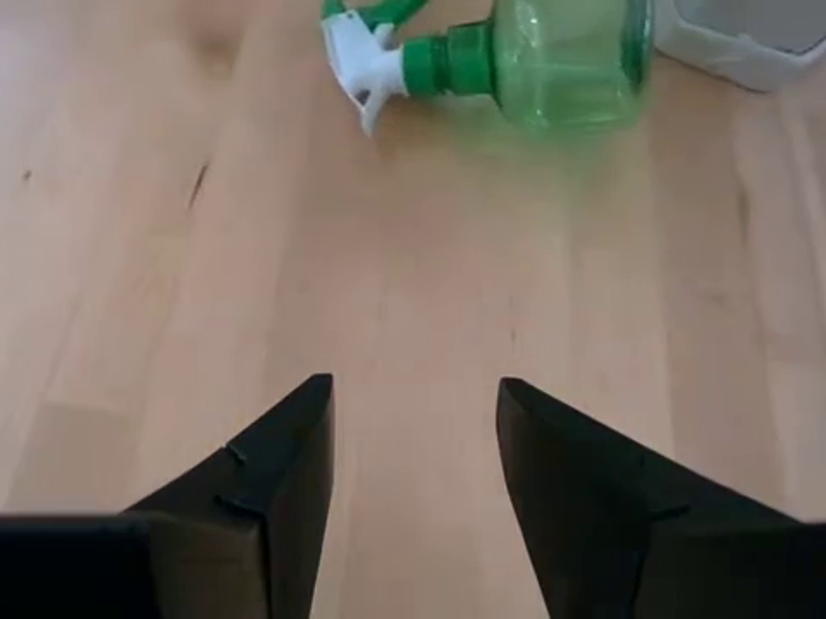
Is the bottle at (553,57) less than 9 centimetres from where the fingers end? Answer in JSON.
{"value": false}
